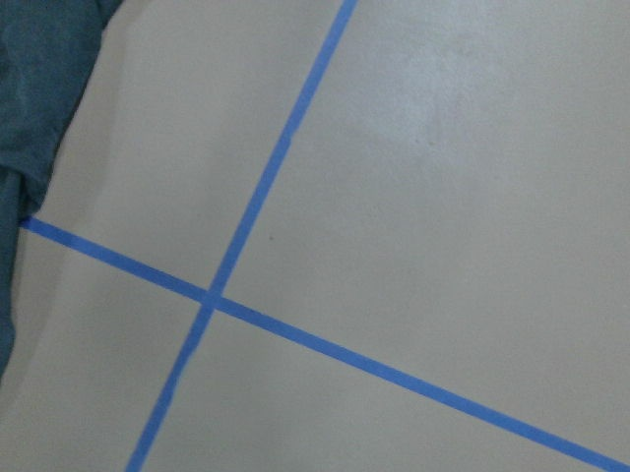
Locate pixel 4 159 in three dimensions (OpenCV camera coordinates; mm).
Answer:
(-203, -49, 295)

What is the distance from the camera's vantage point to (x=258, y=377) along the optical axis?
32.2 centimetres

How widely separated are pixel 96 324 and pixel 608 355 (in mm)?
373

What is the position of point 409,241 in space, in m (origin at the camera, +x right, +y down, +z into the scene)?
(0.068, 0.005, 0.335)

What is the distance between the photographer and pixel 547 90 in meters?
0.35

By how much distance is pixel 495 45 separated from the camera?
35.0cm

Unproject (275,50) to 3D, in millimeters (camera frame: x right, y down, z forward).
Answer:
(-31, -137, 339)

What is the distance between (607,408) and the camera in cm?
33.5

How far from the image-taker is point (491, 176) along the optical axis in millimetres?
342

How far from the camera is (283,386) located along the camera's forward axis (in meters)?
0.32

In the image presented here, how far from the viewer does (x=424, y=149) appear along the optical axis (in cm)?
34.0

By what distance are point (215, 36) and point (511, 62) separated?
22.6 centimetres

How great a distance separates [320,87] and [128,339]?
0.23 metres

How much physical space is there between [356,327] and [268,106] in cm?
17.5

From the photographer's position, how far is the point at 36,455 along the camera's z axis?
0.31 m

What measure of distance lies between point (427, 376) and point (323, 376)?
0.248 feet

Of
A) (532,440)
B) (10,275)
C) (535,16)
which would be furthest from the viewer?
(535,16)

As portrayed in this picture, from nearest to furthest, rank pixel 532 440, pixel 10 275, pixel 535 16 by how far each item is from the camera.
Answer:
pixel 10 275 → pixel 532 440 → pixel 535 16

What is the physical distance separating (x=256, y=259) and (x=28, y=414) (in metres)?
0.19

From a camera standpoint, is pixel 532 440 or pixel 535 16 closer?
pixel 532 440

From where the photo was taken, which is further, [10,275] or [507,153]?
[507,153]

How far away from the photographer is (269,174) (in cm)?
33.2

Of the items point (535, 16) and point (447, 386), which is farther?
point (535, 16)
